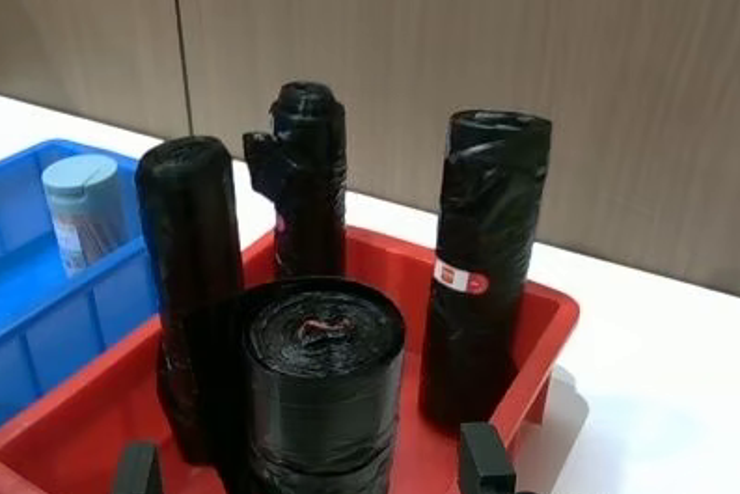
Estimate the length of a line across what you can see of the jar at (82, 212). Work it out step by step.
Actual size ≈ 4.5 cm
Opposite edges: (53, 220), (121, 202)
Apparent size = √((121 - 53)² + (220 - 202)²) = 70 px
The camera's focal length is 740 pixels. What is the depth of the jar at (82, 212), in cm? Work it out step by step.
Distance from the camera = focal length · actual size / apparent size = 740 · 4.5 / 70 = 47.6 cm
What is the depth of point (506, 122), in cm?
33.1
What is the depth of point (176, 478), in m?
0.361
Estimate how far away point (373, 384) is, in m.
0.192
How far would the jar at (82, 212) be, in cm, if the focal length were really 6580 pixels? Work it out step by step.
Distance from the camera = focal length · actual size / apparent size = 6580 · 4.5 / 70 = 423.0 cm
